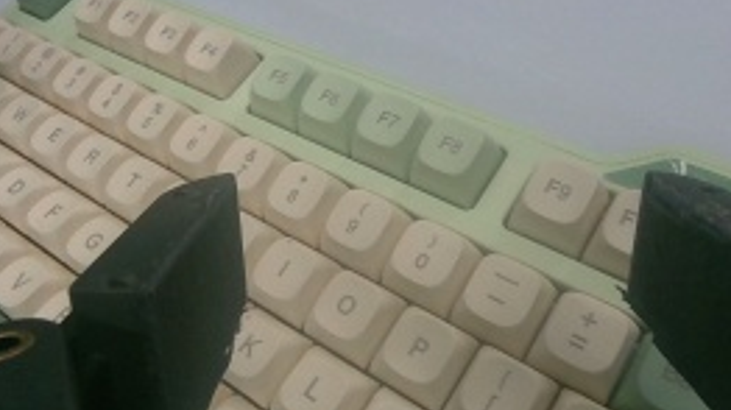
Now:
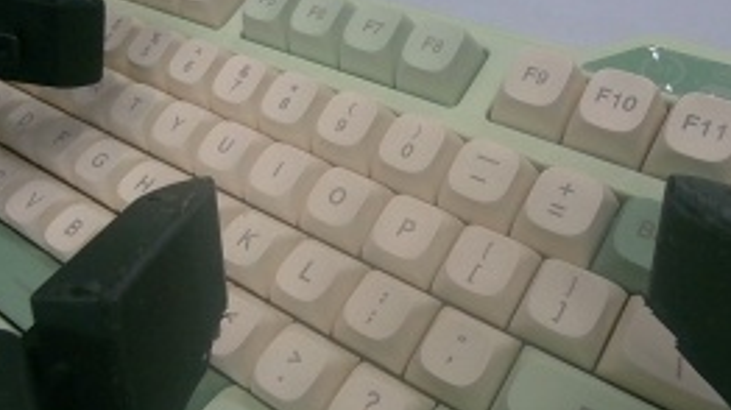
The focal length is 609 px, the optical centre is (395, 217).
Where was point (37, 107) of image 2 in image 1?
[29, 174]
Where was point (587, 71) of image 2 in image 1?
[609, 183]
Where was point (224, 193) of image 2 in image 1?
hidden
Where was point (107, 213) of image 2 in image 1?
hidden
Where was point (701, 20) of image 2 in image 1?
[716, 115]
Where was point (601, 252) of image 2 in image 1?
[623, 389]
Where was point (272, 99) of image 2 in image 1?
[279, 189]
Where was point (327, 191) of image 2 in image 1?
[336, 297]
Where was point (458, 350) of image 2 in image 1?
out of view
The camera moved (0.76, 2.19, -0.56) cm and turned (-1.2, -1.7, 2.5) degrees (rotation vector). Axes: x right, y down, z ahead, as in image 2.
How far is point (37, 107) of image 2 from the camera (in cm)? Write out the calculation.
Same point in image 1: (29, 174)
Lens distortion: small
Without the rotation = (29, 174) rotated by (1.2, 1.7, -2.5) degrees = (51, 177)
Disparity in y = 177 − 107 = 70 px
Pixels from centre = 177 − 217 = -40 px
Depth = (focal length × move down − pixels from centre × move ahead) ÷ disparity = (609 × 2.19 − (-40) × (-0.56)) ÷ 70 = (1333.71 − 22.4) ÷ 70 = 1311.31 ÷ 70 = 18.7 cm
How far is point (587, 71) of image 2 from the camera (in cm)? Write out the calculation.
Same point in image 1: (609, 183)
Lens distortion: small
Without the rotation = (609, 183) rotated by (1.2, 1.7, -2.5) degrees = (628, 160)
Disparity in y = 160 − 71 = 89 px
Pixels from centre = 160 − 217 = -57 px
Depth = (focal length × move down − pixels from centre × move ahead) ÷ disparity = (609 × 2.19 − (-57) × (-0.56)) ÷ 89 = (1333.71 − 31.92) ÷ 89 = 1301.79 ÷ 89 = 14.6 cm
